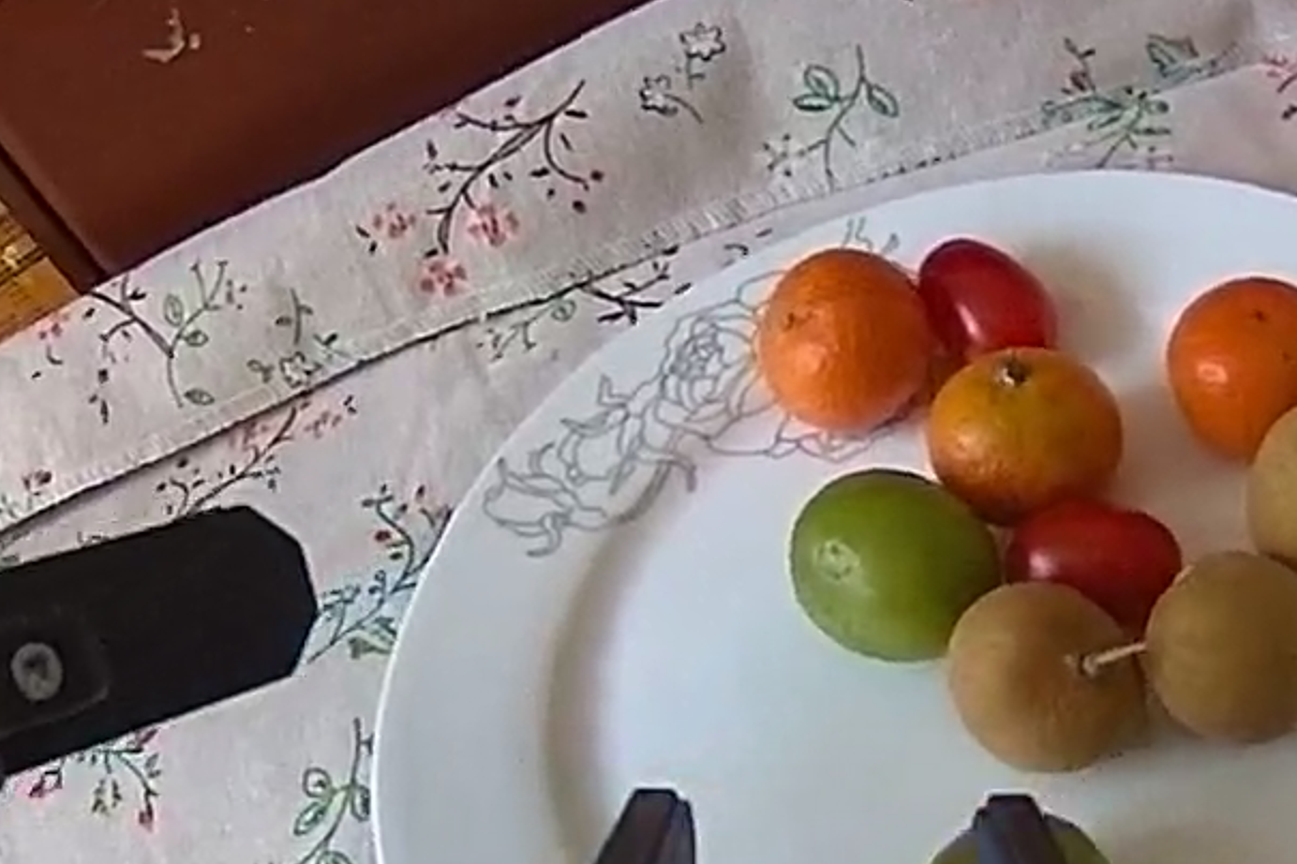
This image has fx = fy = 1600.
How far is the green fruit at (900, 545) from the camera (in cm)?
24.2
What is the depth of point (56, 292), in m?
0.566
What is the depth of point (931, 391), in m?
0.289
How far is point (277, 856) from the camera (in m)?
0.279
